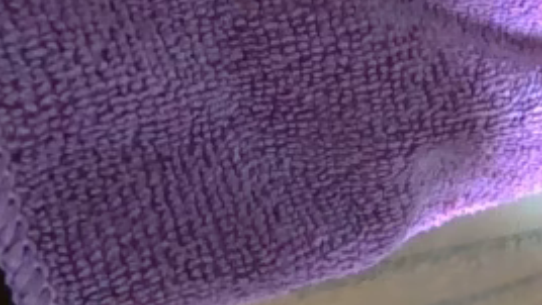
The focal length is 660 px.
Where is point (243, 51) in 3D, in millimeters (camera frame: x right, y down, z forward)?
(-4, -14, 87)

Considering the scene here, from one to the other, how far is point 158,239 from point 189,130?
0.015 meters

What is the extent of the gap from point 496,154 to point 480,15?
0.96 inches

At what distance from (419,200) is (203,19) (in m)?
0.047

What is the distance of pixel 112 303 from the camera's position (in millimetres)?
86

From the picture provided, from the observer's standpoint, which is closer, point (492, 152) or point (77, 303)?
point (77, 303)

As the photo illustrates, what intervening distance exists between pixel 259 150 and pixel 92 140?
0.023m

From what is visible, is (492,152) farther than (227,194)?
Yes

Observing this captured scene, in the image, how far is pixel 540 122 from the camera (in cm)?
11.6

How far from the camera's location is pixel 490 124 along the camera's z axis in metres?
0.110

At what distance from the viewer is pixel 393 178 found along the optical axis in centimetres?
10.1

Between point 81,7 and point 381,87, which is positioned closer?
point 81,7

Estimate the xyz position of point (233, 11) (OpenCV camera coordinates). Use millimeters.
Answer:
(-5, -19, 86)

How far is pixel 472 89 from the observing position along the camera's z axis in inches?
4.20

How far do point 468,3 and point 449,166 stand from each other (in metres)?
0.027

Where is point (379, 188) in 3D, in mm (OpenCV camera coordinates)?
(17, 5, 100)

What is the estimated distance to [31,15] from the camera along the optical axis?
7.4 centimetres

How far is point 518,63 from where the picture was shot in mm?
113

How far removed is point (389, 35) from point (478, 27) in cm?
2.1

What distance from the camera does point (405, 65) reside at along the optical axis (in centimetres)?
10.0

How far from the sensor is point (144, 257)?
8.6cm
